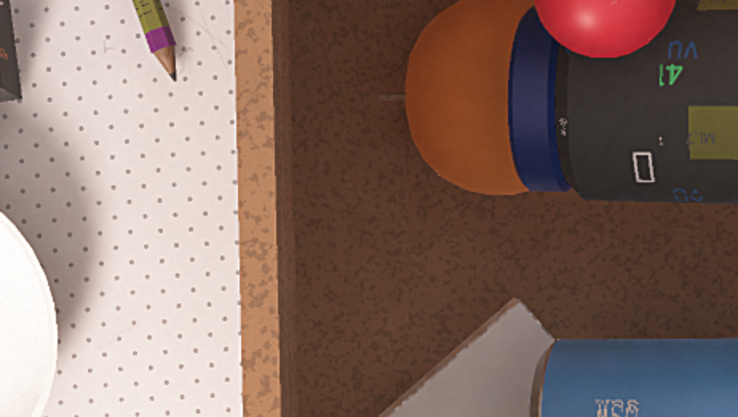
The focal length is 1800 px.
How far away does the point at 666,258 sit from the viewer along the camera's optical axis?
0.69 m

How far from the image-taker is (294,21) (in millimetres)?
686

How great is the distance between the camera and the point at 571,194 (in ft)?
2.25

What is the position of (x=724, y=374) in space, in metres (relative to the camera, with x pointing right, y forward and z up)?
(0.115, 0.587, -0.054)

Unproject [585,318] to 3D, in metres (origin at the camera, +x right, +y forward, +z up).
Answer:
(0.082, 0.686, -0.042)

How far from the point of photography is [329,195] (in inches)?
26.96

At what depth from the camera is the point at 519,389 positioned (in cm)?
65.9

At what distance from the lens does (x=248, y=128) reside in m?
0.47

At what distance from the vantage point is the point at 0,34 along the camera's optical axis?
0.66 m

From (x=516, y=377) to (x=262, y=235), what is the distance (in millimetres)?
216

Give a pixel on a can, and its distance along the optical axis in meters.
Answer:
(718,416), 0.580 meters

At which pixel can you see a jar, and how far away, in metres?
(702, 106), 0.540 metres

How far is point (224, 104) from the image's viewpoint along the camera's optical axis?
0.69 meters
